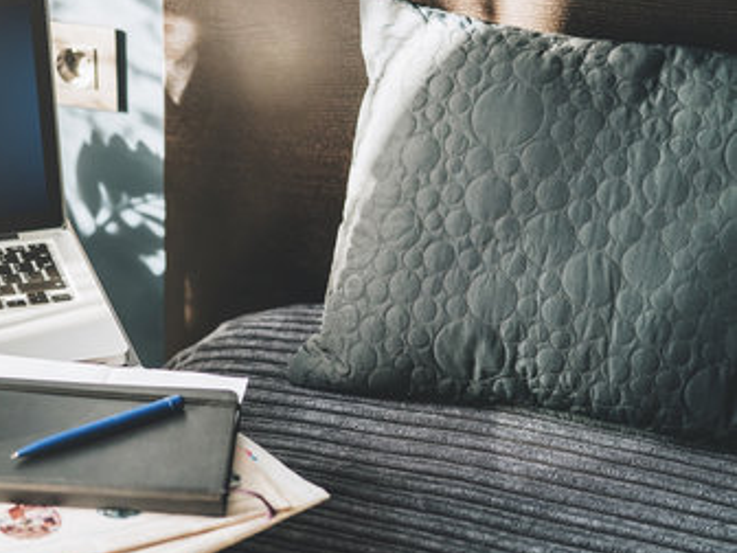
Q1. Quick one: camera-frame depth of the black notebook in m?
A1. 1.29

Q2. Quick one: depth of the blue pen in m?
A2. 1.32

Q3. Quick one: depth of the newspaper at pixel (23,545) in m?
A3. 1.25

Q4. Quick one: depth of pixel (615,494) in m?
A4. 1.42

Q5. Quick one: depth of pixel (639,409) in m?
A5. 1.45

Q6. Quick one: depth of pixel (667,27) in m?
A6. 1.56

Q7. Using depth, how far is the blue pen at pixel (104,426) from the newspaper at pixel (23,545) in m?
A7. 0.11

